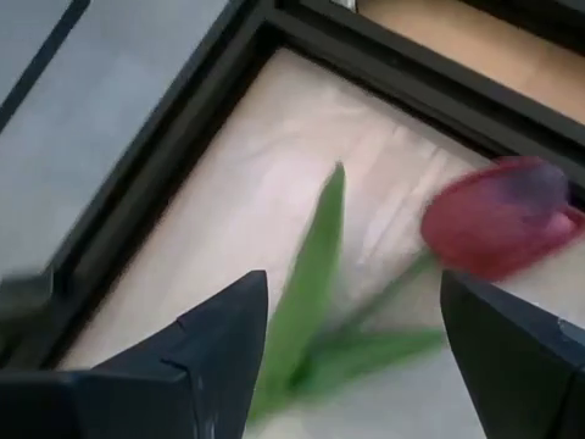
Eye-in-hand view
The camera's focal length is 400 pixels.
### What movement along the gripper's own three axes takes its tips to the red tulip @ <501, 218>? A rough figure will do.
right: 50 mm, up: 8 mm and forward: 30 mm

